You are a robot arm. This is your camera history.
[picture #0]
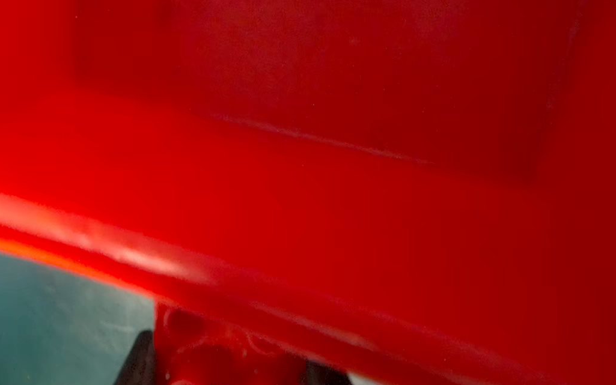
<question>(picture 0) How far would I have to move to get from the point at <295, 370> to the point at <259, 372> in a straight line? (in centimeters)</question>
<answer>0.7</answer>
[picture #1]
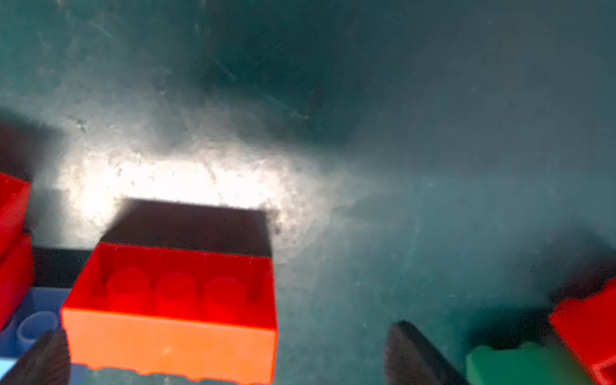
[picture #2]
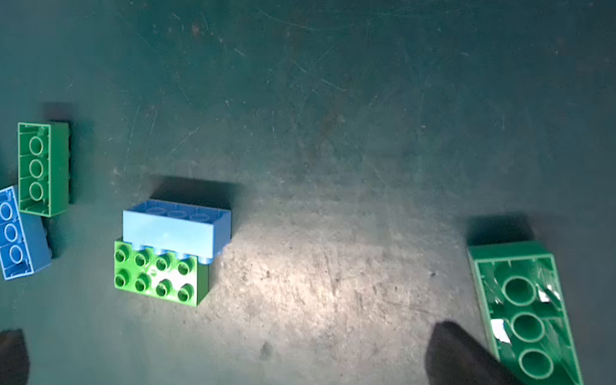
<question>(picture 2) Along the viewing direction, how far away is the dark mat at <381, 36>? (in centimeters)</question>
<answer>23.2</answer>
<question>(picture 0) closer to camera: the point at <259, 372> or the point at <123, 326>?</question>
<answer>point at <259, 372></answer>
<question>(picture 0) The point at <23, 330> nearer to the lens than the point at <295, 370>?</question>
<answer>no</answer>
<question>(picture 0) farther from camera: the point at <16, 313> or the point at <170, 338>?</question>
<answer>point at <16, 313></answer>
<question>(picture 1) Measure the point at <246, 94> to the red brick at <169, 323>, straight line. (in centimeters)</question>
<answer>6.6</answer>
